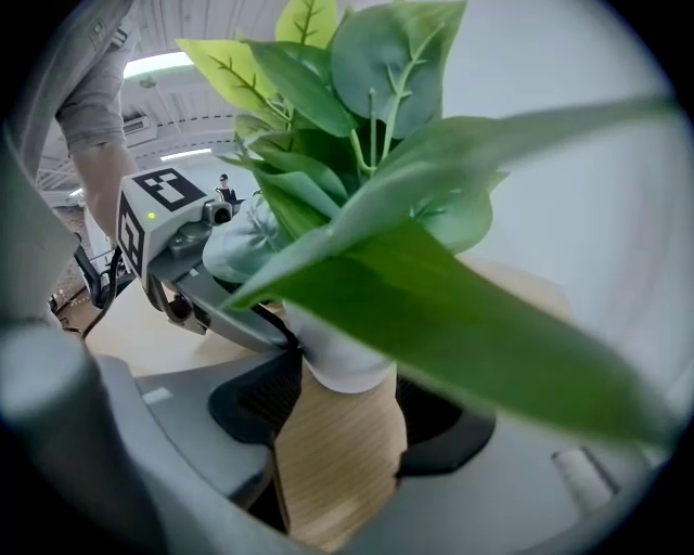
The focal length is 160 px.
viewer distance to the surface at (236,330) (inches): 3.3
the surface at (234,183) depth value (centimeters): 371.9
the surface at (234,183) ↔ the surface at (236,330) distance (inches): 213.8
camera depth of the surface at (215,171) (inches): 129.2
